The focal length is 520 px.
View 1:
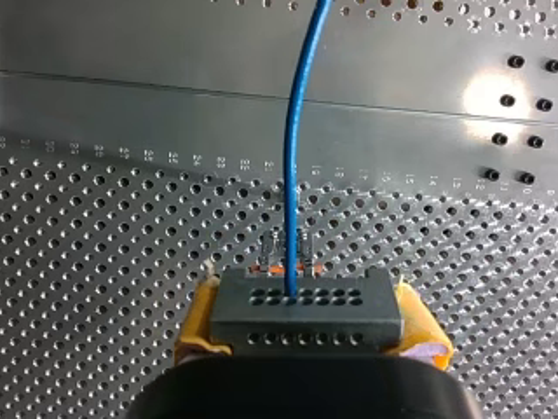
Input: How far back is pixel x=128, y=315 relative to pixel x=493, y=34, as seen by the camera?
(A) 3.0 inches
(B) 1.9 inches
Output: A
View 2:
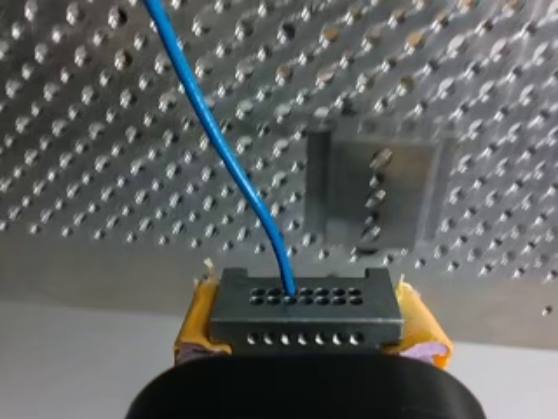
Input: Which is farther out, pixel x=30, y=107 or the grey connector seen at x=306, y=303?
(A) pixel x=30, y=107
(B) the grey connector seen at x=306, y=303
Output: A
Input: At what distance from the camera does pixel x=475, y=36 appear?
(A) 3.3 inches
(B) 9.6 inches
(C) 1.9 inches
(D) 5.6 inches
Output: B
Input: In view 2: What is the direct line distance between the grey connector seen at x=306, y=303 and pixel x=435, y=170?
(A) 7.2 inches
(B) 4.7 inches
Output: A
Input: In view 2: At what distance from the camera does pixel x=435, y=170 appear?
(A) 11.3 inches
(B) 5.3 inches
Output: A
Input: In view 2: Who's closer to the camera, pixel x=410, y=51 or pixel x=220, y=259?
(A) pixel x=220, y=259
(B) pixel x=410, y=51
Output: B
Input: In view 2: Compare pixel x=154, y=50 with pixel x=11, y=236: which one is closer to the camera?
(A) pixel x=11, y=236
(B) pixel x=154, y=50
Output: B
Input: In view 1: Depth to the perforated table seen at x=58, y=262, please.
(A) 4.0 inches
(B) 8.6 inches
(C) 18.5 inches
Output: C
